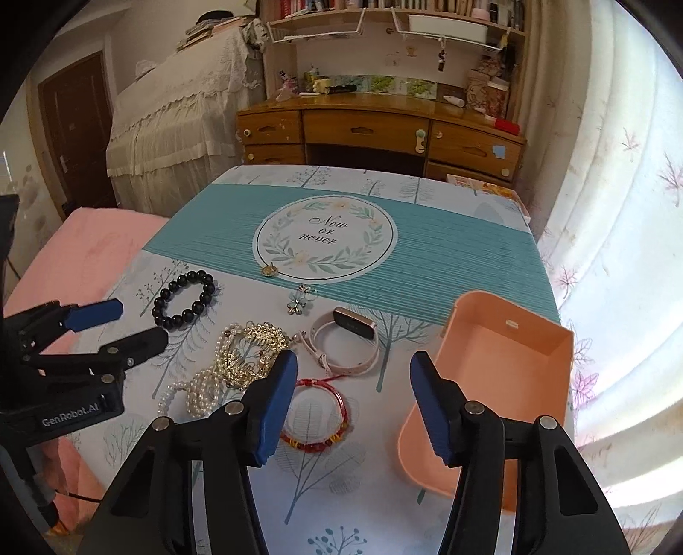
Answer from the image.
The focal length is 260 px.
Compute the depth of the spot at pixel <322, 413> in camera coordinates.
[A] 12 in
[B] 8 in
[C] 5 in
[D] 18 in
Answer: B
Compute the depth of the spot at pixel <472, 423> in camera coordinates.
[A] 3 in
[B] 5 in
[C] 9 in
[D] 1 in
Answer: A
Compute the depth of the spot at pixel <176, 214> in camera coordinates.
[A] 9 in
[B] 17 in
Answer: B
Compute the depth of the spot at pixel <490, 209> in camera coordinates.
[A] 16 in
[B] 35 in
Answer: A
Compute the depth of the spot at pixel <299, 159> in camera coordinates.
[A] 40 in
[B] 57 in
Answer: A
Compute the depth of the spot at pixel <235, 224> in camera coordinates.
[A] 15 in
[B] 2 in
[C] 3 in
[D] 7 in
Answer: A
